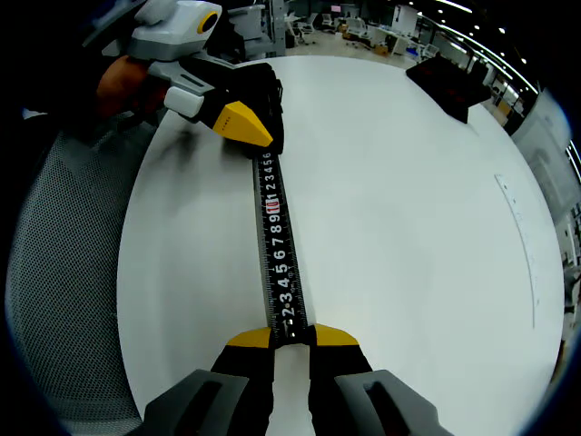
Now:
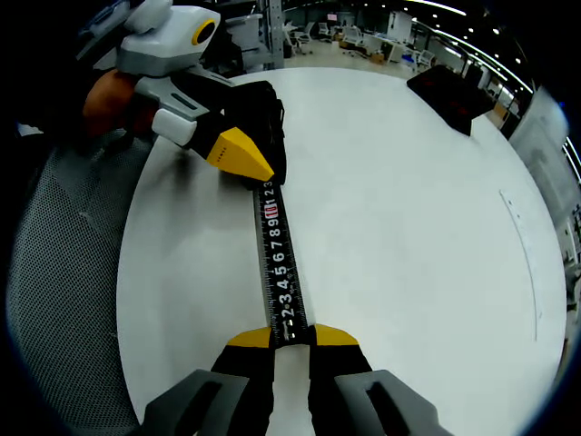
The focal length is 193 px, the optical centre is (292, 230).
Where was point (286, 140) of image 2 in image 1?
[284, 115]
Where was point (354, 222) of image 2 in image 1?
[348, 192]
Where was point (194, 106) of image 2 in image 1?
[201, 84]
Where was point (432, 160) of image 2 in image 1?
[427, 143]
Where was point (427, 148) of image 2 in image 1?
[422, 132]
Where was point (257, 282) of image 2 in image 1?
[253, 245]
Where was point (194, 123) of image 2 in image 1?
[202, 97]
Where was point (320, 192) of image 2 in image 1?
[316, 165]
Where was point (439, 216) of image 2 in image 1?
[432, 194]
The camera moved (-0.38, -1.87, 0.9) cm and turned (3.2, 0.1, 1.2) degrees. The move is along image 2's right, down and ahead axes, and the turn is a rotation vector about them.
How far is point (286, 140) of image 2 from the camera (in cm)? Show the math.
Match in image 1: (284, 115)
Lens distortion: too large to triangulate
Estimated depth ≈ 20.4 cm
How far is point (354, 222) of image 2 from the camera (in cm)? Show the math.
Match in image 1: (348, 192)
Lens distortion: small
With the camera's turn undone = (348, 192) rotated by (-3.2, -0.1, -1.2) degrees = (346, 202)
Disparity in y = 202 - 222 = -20 px
Pixels from centre = 202 - 230 = -28 px
Depth = (focal length · move down - pixels from centre · move ahead) / disparity = (193 · (-1.87) - (-28) · 0.9) / (-20) = (-360.91 - (-25.2)) / (-20) = -335.71 / (-20) = 16.8 cm
